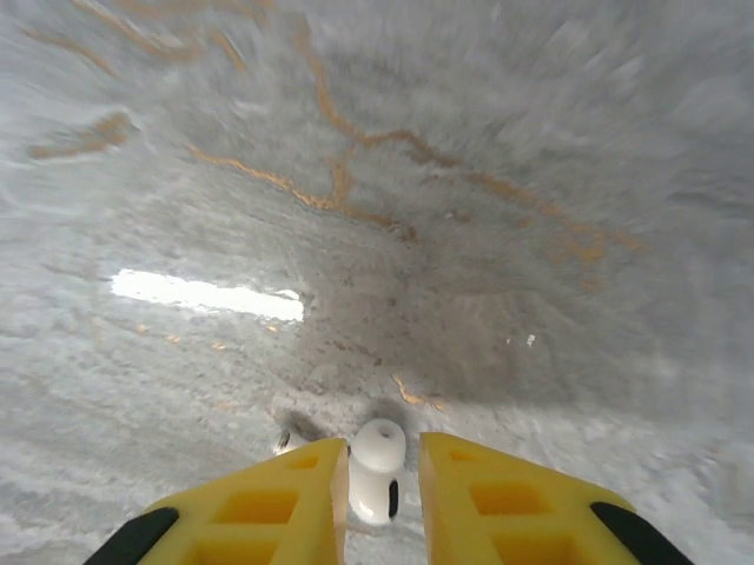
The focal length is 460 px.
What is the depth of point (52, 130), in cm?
9.1
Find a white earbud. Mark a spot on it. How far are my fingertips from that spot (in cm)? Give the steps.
Where the fingertips would meet: at (384, 456), depth ≈ 9.4 cm
White earbud: at (378, 446), depth ≈ 10.4 cm
Forward = object depth - fingertip depth = 10.4 - 9.4 = 1.0 cm
Right of the fingertips ≈ -0.1 cm
Down from the fingertips ≈ 0.2 cm
Total distance = sqrt(forward^2 + right^2 + down^2) = sqrt(1.0^2 + (-0.1)^2 + 0.2^2) = 1.0 cm
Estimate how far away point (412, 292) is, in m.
0.097
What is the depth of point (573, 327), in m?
0.097
